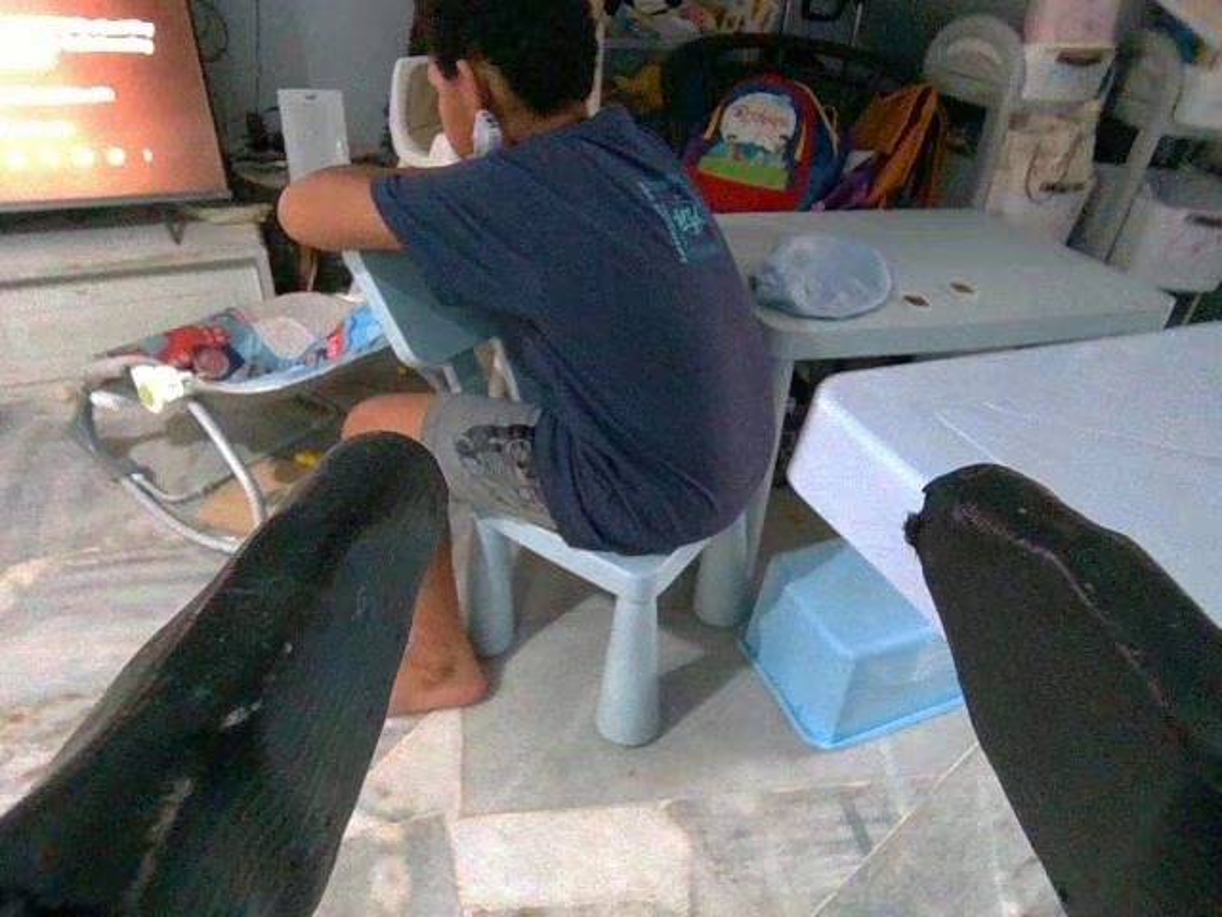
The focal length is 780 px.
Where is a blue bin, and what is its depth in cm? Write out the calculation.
Position in the image: (850, 660)
Edge pixels: (782, 555), (898, 727)
Span in the image = √((898 − 782)² + (727 − 555)²) = 207 px
Real span ≈ 27.1 cm
Depth = focal length × real span / span in the image = 780 × 27.1 / 207 = 102.1 cm
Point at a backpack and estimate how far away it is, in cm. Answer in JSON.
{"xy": [770, 151], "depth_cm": 149.6}
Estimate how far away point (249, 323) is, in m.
1.461
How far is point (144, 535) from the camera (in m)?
1.263
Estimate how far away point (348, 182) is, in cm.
77.2
